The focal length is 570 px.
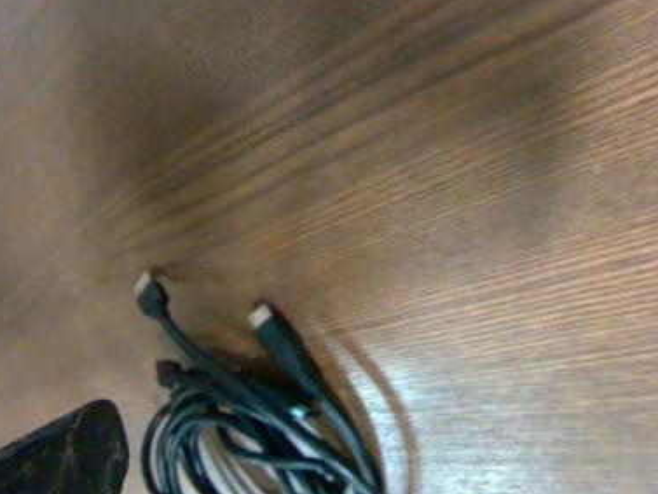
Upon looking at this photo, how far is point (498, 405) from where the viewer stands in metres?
0.212

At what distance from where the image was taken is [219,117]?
0.254 m

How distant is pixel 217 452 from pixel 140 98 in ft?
0.679

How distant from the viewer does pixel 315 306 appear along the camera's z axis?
25.8 centimetres

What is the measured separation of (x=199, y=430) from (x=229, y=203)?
0.483 ft

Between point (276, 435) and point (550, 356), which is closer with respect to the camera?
point (550, 356)

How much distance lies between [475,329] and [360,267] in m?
0.053

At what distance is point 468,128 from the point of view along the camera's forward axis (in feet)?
0.588

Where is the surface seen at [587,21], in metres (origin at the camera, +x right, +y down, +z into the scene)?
(0.070, -0.062, 0.145)

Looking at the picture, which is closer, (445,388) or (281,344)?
(445,388)

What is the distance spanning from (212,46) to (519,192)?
0.142m

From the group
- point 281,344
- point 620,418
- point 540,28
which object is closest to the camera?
point 540,28

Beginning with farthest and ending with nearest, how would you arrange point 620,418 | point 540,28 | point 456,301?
1. point 456,301
2. point 620,418
3. point 540,28

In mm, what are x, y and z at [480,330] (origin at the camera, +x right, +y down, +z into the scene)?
(56, 31, 205)

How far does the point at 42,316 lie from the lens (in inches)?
18.02

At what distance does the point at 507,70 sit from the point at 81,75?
23.5cm

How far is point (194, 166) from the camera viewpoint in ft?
0.908

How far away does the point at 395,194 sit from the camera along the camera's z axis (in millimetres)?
208

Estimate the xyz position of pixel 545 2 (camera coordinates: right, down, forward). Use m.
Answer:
(0.060, -0.069, 0.151)

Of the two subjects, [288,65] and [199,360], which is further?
[199,360]

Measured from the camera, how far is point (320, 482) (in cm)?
27.9

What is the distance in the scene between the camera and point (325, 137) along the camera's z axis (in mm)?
219

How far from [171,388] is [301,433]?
0.339 feet
